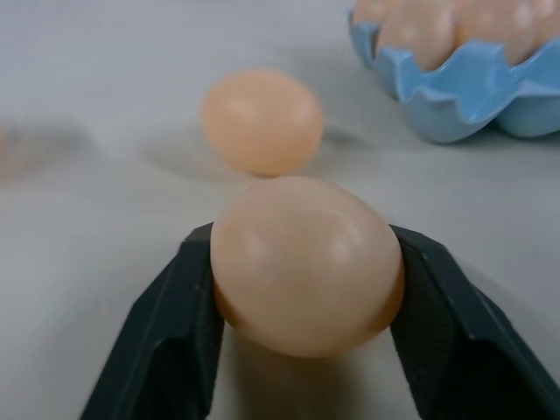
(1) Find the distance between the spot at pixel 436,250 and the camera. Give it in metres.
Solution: 0.076 metres
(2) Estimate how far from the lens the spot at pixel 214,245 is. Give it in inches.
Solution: 3.0 inches
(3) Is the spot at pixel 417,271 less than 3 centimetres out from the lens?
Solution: No
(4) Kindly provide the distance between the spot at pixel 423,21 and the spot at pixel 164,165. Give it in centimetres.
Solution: 15.7 centimetres
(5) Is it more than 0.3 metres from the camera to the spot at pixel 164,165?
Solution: No
